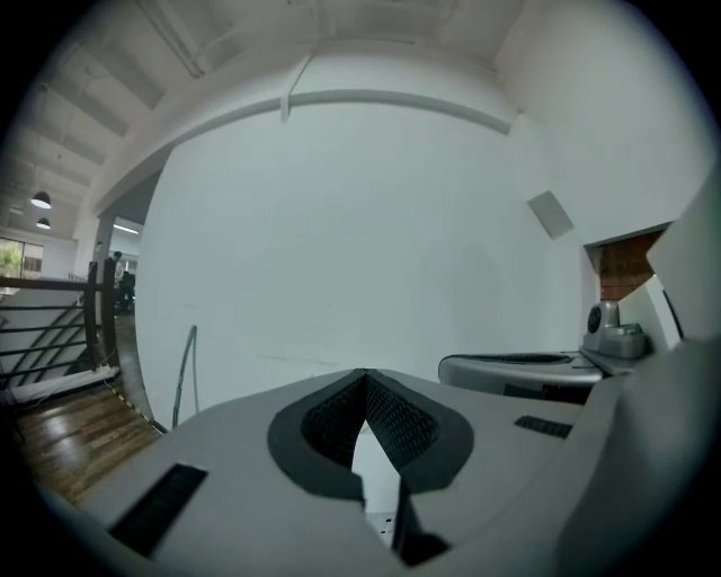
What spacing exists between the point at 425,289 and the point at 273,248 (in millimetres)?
560

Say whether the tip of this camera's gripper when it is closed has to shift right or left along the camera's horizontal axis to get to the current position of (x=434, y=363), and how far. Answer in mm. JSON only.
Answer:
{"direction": "right", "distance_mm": 248}

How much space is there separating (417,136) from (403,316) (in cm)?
76.9

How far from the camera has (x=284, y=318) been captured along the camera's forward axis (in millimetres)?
561

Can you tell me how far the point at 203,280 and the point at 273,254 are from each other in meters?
0.37

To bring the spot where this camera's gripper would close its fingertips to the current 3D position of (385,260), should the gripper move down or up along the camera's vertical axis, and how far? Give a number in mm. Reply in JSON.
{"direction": "up", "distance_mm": 141}

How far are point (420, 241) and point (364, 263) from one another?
0.21m

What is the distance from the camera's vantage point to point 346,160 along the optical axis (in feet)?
1.92

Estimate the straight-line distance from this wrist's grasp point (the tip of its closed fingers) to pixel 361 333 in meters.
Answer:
0.46

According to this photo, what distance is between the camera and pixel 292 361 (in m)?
0.55

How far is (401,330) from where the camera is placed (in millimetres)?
554

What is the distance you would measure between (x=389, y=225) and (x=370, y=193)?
14.6 centimetres

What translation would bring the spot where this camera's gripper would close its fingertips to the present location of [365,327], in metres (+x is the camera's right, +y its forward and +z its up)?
(0.004, 0.446, -0.082)

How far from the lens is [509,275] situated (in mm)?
560

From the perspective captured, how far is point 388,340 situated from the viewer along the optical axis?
21.77 inches

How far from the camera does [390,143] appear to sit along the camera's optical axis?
0.59 m

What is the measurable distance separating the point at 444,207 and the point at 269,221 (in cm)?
66.3

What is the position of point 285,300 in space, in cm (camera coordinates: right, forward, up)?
(-26.7, 56.4, -4.8)

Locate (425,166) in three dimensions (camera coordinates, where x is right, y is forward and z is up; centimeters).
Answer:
(25.6, 58.0, 48.8)

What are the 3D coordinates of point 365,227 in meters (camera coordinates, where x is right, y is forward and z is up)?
(0.013, 0.571, 0.208)

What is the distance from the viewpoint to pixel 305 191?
0.58m

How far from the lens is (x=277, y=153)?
59.0 centimetres
